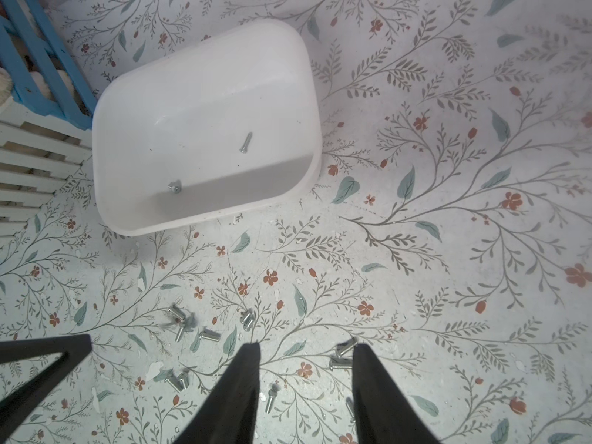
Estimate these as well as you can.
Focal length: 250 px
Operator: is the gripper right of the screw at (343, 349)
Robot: nope
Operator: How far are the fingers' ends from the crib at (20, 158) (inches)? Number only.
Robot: 16.5
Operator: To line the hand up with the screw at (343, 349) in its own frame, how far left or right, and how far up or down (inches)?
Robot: 1.5 to the right and 5.4 down
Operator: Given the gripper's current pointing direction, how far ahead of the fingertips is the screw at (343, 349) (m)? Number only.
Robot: 0.108
